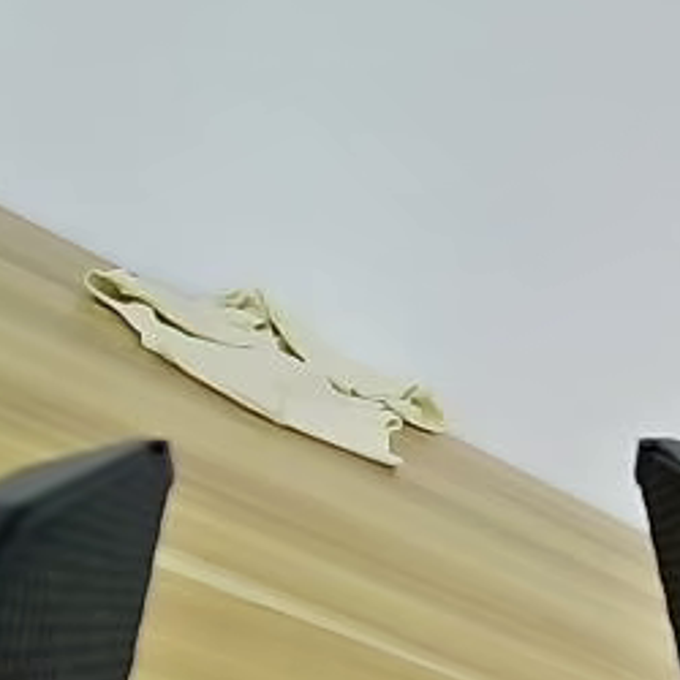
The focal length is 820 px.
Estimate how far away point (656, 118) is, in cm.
62.7
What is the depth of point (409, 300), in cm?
63.5
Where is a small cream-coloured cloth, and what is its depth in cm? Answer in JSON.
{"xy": [238, 341], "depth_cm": 57.2}
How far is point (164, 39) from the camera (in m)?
0.54
